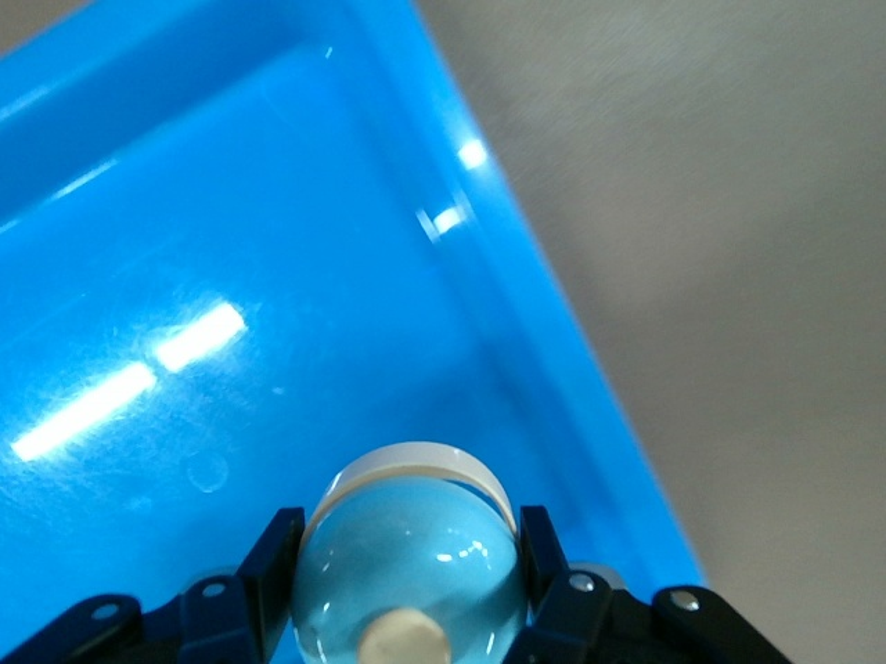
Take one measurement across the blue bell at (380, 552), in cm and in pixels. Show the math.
Physical span: about 5.2 cm
Edges: (299, 552), (519, 552)
Span in the image = 519 - 299 = 220 px
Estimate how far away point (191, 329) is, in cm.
18.4
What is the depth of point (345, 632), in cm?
11.4
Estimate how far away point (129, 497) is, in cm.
19.5
